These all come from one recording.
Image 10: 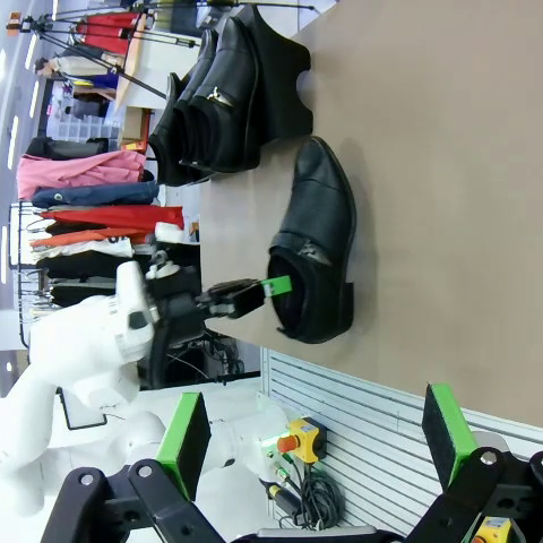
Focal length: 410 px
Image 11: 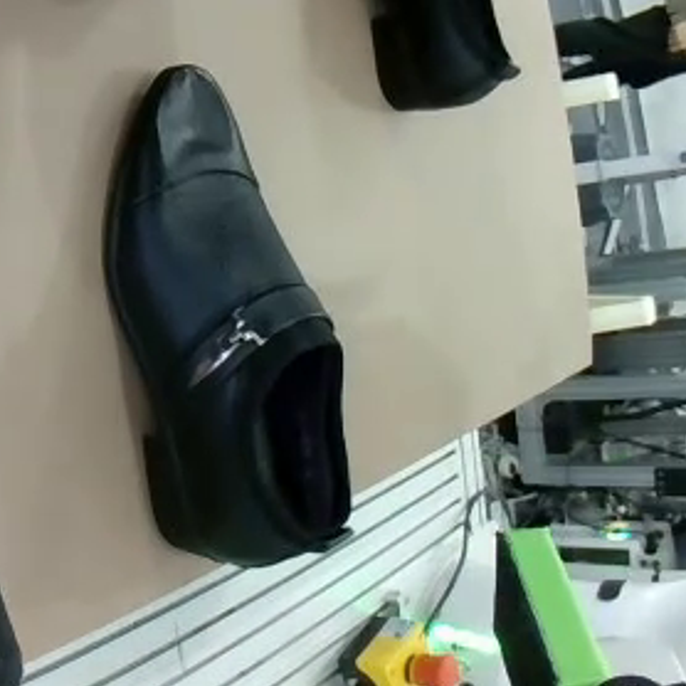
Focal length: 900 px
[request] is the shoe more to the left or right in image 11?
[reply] Left
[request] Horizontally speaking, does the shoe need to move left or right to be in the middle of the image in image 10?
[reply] Right
